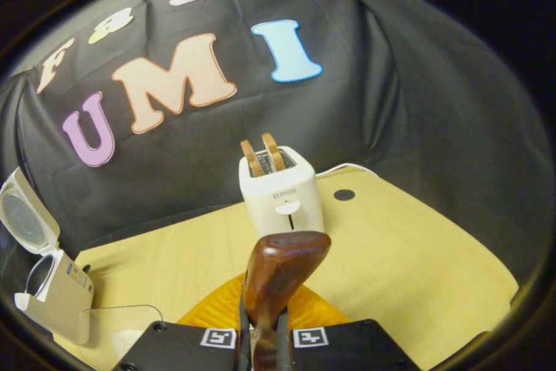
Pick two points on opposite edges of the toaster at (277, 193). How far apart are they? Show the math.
True span ≈ 11.4 cm
Endpoints: (244, 200), (316, 186)
Apparent span = √((316 - 244)² + (200 - 186)²) = 73 px
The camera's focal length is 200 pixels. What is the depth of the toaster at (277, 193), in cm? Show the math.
Distance = focal length × true span / apparent span = 200 × 11.4 / 73 = 31.2 cm
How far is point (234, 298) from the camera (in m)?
0.101
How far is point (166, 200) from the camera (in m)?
0.676
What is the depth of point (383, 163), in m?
0.608
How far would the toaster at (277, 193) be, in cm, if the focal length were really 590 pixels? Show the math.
Distance = focal length × true span / apparent span = 590 × 11.4 / 73 = 92.1 cm
